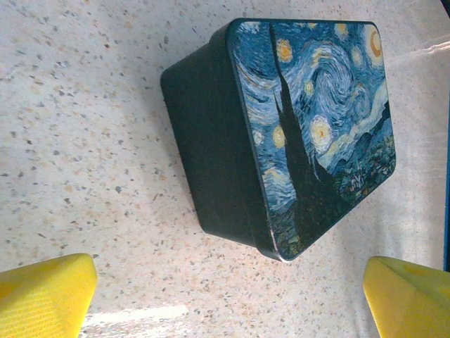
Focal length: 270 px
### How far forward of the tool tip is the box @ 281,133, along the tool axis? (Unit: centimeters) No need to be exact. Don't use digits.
Seven centimetres.

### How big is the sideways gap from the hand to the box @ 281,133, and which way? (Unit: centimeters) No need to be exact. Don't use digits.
Right by three centimetres.

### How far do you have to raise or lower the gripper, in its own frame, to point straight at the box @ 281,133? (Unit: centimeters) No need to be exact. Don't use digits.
Up by two centimetres.

